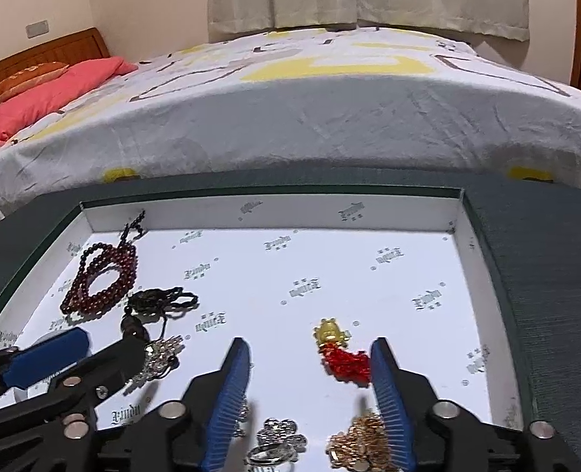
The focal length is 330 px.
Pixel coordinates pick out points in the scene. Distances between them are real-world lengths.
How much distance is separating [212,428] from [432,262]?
6.77 inches

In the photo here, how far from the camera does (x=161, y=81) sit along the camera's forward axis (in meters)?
0.692

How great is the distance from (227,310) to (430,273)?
12.6 centimetres

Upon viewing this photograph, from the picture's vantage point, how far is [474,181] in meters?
0.316

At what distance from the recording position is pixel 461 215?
0.663ft

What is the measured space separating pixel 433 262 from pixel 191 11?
201.6 cm

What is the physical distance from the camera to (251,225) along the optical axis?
0.252 metres

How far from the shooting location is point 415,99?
338 mm

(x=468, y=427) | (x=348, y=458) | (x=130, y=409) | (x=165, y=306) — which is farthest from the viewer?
(x=165, y=306)

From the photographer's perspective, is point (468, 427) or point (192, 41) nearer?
point (468, 427)

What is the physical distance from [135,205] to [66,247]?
82 millimetres

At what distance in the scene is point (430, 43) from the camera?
0.887 metres

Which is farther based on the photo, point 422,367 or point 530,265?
point 530,265

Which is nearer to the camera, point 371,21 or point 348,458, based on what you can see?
point 348,458

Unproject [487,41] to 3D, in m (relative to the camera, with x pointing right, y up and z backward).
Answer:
(1.003, 1.056, -1.301)

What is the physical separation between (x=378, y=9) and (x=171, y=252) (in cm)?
165.8

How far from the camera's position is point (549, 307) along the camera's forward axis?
16.3 centimetres

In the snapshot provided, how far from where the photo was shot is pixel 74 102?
952 millimetres

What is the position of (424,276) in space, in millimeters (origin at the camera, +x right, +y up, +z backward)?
(82, -24, -191)

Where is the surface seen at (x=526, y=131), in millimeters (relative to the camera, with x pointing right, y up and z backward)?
(279, 134, -311)

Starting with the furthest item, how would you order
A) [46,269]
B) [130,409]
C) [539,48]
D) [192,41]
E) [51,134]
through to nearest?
[192,41]
[539,48]
[51,134]
[46,269]
[130,409]

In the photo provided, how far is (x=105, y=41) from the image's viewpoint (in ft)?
5.578

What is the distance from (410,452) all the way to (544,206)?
0.318 meters
